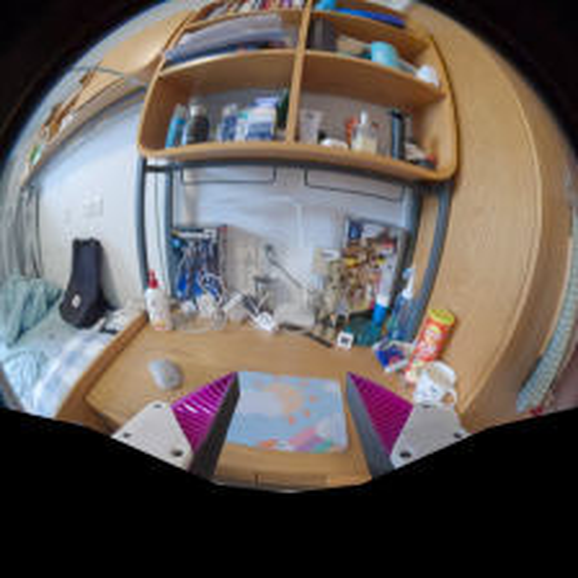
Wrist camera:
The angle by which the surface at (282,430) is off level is 1 degree.
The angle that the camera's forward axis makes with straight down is 66 degrees.
